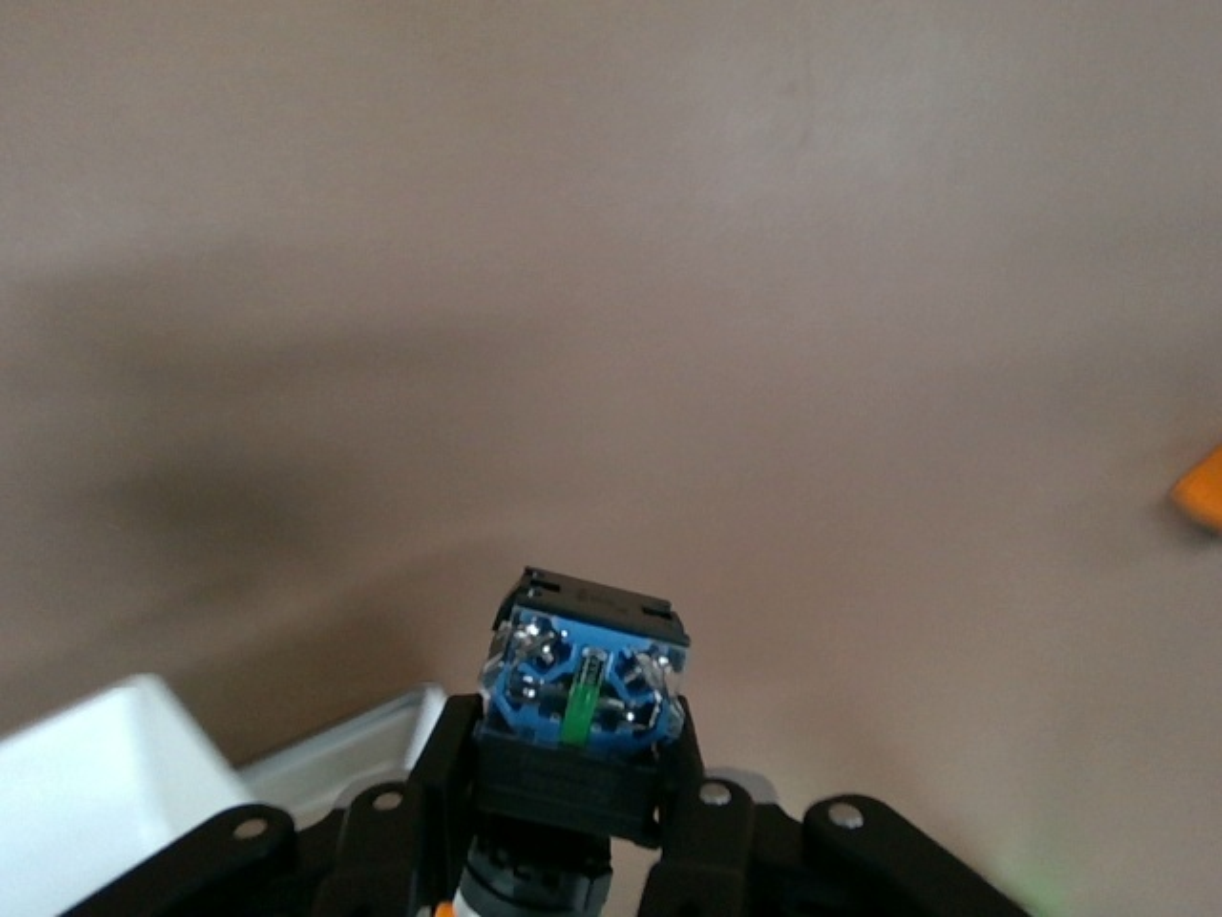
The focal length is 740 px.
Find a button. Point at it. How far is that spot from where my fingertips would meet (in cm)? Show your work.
Where the fingertips would meet: at (566, 730), depth ≈ 16.4 cm
Button: at (579, 692), depth ≈ 12.5 cm
Ahead = object depth - fingertip depth = 12.5 - 16.4 = -3.9 cm
Right of the fingertips ≈ 0.5 cm
Down from the fingertips ≈ -2.1 cm
Total distance = √(ahead² + right² + down²) = √((-3.9)² + 0.5² + (-2.1)²) = 4.5 cm
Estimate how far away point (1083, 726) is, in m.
0.617
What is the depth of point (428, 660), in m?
0.568
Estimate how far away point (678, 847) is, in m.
0.100
